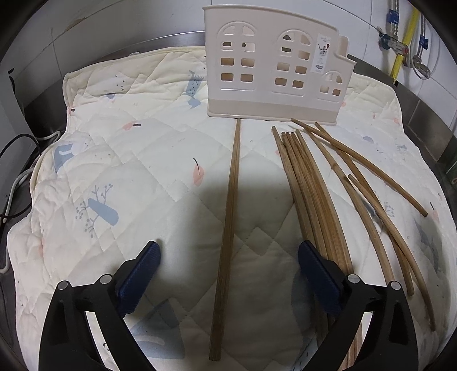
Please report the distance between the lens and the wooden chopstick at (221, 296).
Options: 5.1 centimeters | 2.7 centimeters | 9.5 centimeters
9.5 centimeters
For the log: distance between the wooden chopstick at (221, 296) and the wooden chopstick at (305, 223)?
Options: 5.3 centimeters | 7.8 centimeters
7.8 centimeters
